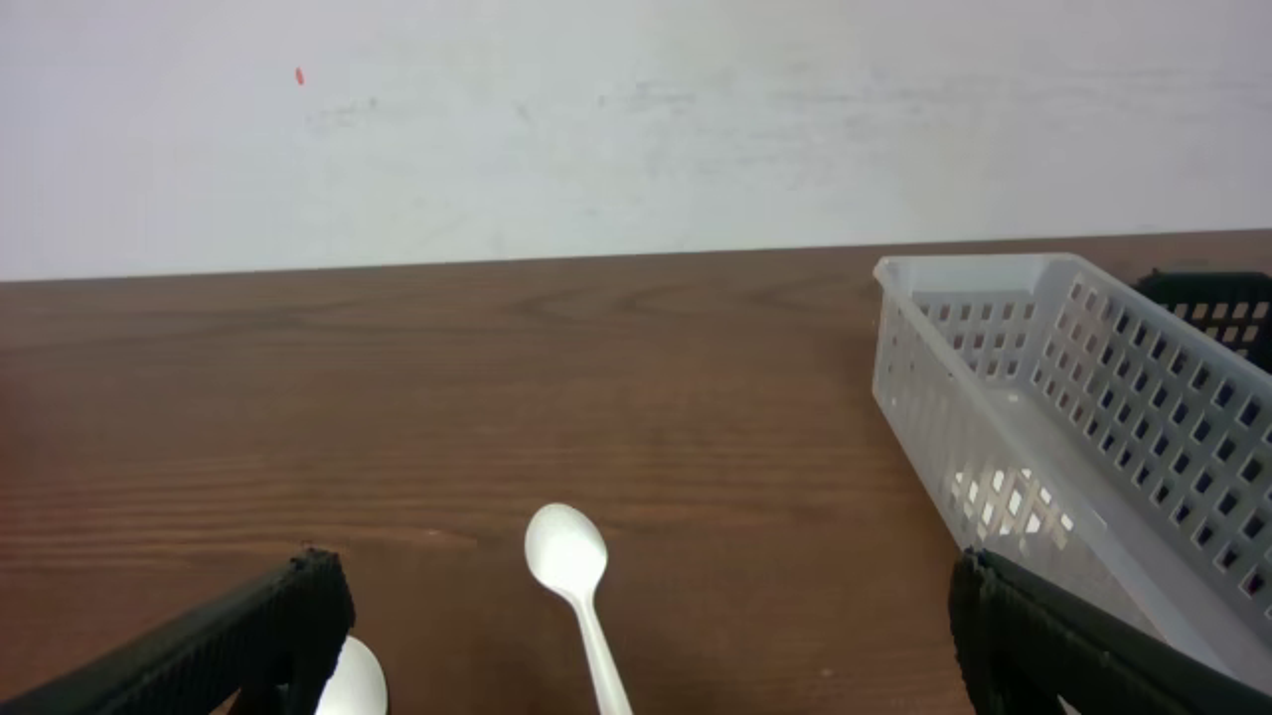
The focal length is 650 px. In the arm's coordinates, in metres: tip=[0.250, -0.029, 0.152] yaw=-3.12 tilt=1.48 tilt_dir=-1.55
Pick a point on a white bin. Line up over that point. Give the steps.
White bin: at (1080, 416)
Where the gripper would land: below the picture
Error right in the picture ≈ 0.256 m
Error up in the picture ≈ 0.240 m
Picture right, in the arm's axes = (cos(yaw), sin(yaw)) = (cos(-3.12), sin(-3.12)) = (-1.000, -0.022)
Picture up, in the arm's axes = (-sin(yaw), cos(yaw)) = (0.022, -1.000)
Move = error right * picture right + error up * picture up = 0.256 * (-1.000, -0.022) + 0.240 * (0.022, -1.000) = (-0.251, -0.246) m
Goal = tip + move = (0.250, -0.029) + (-0.251, -0.246) = (-0.001, -0.275) m
Length of the move = sqrt((-0.251)^2 + (-0.246)^2) = 0.351 m
Lined up to begin with (within 0.02 m)? 0.351 >= 0.02, so no
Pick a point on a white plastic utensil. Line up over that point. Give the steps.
White plastic utensil: at (567, 557)
Where the gripper would land: below the picture
Error right in the picture ≈ -0.033 m
Error up in the picture ≈ 0.144 m
Picture right, in the arm's axes = (cos(yaw), sin(yaw)) = (cos(-3.12), sin(-3.12)) = (-1.000, -0.022)
Picture up, in the arm's axes = (-sin(yaw), cos(yaw)) = (0.022, -1.000)
Move = error right * picture right + error up * picture up = -0.033 * (-1.000, -0.022) + 0.144 * (0.022, -1.000) = (0.036, -0.143) m
Goal = tip + move = (0.250, -0.029) + (0.036, -0.143) = (0.286, -0.172) m
Length of the move = sqrt(0.036^2 + (-0.143)^2) = 0.147 m
Lined up to begin with (within 0.02 m)? 0.147 >= 0.02, so no
